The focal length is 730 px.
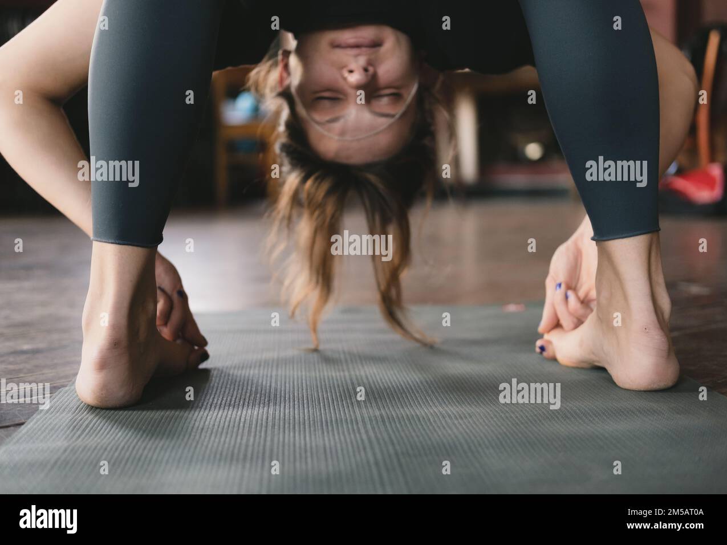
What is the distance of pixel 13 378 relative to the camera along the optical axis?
33.8 inches

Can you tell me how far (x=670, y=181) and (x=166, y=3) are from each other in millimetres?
3496

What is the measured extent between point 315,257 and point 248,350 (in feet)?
0.56

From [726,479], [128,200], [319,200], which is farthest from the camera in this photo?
[319,200]

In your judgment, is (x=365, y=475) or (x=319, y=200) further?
(x=319, y=200)

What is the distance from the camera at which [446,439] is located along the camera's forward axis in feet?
2.05

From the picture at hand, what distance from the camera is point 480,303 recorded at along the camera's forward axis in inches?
58.4

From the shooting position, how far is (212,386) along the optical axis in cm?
82

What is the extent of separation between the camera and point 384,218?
43.1 inches

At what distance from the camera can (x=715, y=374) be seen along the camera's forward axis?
840mm

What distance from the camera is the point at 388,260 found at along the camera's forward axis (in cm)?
110

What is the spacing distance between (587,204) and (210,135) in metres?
5.37

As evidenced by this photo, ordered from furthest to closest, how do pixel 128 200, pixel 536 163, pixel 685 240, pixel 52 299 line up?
pixel 536 163, pixel 685 240, pixel 52 299, pixel 128 200

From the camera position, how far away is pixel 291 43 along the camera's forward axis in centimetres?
102

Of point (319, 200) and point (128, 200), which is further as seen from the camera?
point (319, 200)

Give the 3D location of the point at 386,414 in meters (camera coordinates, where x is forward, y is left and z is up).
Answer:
(0.70, -0.02, -0.14)

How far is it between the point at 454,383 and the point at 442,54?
42 centimetres

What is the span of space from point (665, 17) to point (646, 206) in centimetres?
610

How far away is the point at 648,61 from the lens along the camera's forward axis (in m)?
0.75

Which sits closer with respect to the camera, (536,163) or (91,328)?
(91,328)

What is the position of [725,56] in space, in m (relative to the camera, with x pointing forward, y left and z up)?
(3.89, -1.91, 1.15)

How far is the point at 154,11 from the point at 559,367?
1.98ft

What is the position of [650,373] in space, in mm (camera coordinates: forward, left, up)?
(760, -297, -104)
